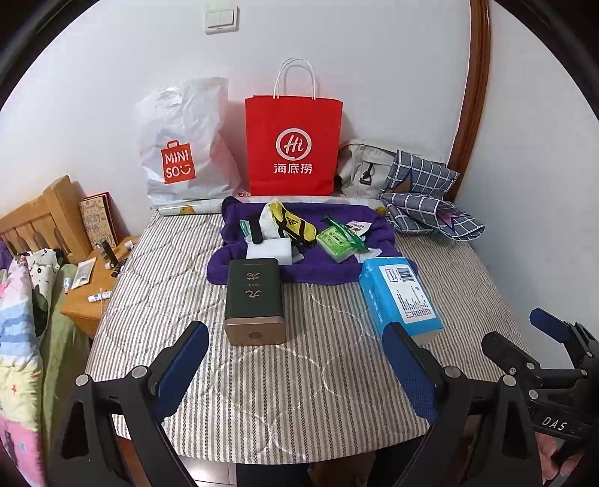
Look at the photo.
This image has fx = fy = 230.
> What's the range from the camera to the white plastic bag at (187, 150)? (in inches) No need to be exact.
Looks like 17 in.
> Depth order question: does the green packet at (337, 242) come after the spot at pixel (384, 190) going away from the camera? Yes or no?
No
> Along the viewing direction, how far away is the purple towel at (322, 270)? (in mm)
It's roughly 393 mm from the lens.
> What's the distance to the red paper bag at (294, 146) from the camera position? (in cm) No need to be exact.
Its depth is about 51 cm.
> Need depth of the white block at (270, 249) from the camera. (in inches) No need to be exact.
It's roughly 16 in from the lens.
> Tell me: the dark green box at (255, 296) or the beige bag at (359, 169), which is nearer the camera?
The dark green box, I think.
